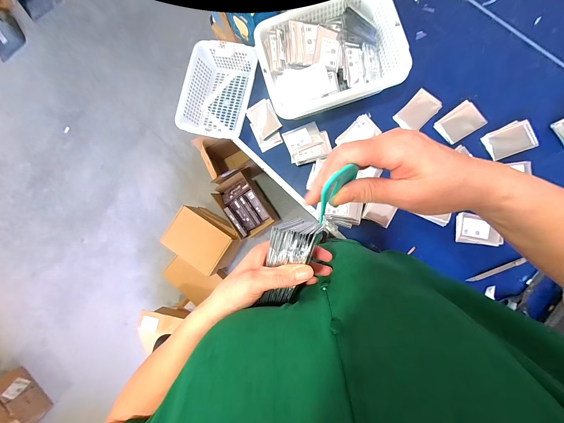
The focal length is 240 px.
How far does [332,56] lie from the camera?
2.019 feet

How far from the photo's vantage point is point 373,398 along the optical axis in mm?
148

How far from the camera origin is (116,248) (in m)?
1.642

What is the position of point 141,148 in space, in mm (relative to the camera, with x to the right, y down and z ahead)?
(-974, -436, 1660)

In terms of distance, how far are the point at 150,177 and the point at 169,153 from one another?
8.13 inches

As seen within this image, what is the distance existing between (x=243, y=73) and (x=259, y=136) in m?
0.203

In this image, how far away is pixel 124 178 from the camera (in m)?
1.681

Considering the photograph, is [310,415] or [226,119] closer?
[310,415]

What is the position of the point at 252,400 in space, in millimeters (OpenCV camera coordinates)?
(-20, 127, 161)

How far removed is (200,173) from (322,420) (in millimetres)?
1615

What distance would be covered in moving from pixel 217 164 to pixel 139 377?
1.336 metres

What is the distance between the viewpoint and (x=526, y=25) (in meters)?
0.677

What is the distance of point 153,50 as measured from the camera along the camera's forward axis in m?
1.694

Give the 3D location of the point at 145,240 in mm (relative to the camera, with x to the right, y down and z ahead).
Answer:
(-937, 198, 1638)

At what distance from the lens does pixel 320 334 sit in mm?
191

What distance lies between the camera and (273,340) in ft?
0.640

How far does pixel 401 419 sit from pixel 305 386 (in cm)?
5.8

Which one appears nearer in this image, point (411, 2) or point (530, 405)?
point (530, 405)

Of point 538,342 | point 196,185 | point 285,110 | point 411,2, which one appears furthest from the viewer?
point 196,185

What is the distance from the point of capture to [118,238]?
64.81 inches

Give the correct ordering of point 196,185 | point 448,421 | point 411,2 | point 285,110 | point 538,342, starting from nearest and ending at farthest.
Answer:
point 448,421 < point 538,342 < point 285,110 < point 411,2 < point 196,185

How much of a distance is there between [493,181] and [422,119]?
63.0cm

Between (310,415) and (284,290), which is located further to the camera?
(284,290)
